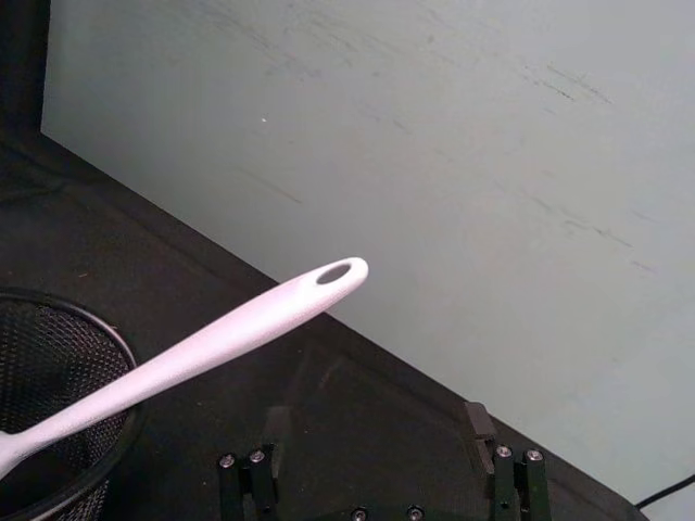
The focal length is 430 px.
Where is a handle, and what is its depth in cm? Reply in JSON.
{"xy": [283, 308], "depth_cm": 13.1}
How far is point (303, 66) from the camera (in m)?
0.630
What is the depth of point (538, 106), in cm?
55.9
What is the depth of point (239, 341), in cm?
13.1
